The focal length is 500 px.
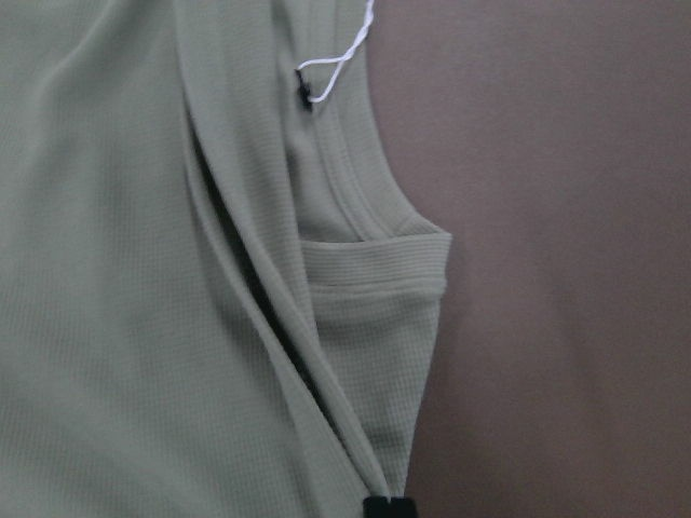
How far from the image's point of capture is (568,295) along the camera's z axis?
8.07 inches

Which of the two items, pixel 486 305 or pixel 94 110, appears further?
pixel 94 110

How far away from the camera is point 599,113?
0.222m

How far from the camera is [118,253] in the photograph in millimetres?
215

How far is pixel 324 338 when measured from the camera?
20.3cm

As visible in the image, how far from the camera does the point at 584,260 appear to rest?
0.208m

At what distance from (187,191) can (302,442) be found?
117mm

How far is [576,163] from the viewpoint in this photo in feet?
0.713

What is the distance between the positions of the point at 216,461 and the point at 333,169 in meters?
0.128

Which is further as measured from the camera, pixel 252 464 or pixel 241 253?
pixel 241 253

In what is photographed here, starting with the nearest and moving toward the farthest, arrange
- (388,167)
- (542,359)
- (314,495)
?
(314,495) < (542,359) < (388,167)

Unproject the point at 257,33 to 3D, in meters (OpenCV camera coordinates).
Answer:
(-0.042, -0.105, 0.235)

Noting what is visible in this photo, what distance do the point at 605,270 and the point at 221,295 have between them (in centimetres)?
15.9

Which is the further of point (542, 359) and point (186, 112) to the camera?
point (186, 112)

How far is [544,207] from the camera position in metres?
0.214

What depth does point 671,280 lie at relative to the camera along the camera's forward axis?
0.204 metres

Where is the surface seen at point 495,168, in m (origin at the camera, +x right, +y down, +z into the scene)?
(0.065, -0.039, 0.219)

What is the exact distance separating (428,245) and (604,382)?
88 mm

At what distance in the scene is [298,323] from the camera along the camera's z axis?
192mm

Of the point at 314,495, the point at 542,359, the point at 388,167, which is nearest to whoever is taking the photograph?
the point at 314,495

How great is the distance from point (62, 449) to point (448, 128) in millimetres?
210

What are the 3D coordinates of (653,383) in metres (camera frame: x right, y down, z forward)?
(0.121, 0.050, 0.196)

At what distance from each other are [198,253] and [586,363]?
165 millimetres
